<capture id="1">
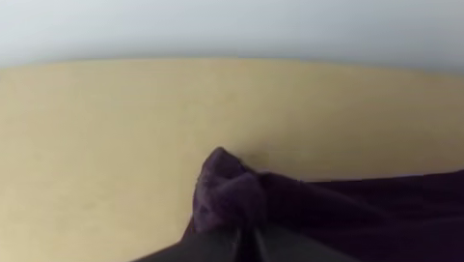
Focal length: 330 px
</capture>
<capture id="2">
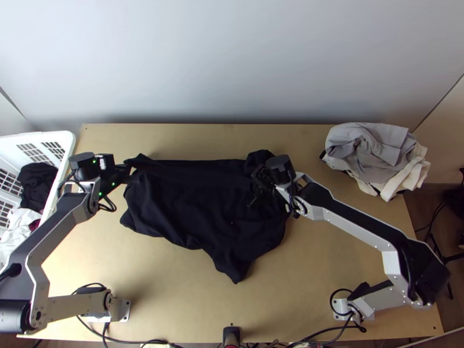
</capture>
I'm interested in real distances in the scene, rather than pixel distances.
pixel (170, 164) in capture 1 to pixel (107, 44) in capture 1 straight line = 296 millimetres.
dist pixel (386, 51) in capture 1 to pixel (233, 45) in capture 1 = 265 millimetres.
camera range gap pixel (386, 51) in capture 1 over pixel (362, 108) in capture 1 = 180 millimetres.
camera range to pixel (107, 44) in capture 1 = 477 millimetres.
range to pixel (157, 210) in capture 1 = 240 millimetres.
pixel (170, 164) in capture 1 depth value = 271 millimetres.
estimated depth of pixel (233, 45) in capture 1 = 500 millimetres.
